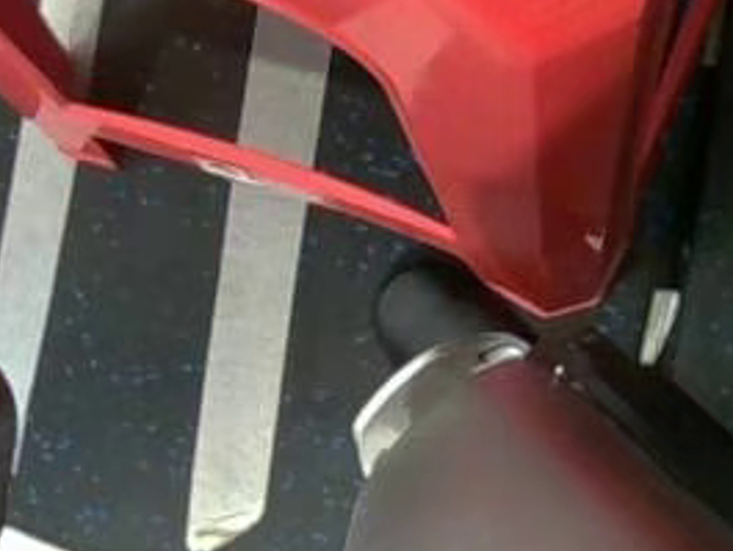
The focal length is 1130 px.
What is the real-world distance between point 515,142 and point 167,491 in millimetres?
403

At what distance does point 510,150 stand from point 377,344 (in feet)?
1.059

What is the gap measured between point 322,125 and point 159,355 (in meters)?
0.161

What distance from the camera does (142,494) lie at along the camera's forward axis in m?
0.645

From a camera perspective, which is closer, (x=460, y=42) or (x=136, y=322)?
(x=460, y=42)

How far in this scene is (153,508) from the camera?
2.116 feet

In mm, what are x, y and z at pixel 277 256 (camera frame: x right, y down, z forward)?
(-51, -11, 633)

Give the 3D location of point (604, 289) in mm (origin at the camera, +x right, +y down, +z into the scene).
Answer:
(127, 8, 618)

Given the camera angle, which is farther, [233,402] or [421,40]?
[233,402]

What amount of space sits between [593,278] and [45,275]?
12.22 inches

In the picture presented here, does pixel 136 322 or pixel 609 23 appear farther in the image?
pixel 136 322

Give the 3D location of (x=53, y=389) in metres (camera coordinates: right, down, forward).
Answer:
(-0.184, 0.067, 0.649)

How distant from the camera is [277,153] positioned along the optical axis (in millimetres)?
631

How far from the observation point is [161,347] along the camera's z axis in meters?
0.642

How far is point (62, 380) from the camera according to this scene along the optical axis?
648mm

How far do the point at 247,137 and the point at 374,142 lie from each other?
0.071 meters

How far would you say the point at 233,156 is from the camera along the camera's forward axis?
51.8 cm

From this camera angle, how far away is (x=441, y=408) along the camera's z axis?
23.1 centimetres

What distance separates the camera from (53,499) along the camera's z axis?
25.60 inches

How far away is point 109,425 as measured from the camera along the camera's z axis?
0.647m

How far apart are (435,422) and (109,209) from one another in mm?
454
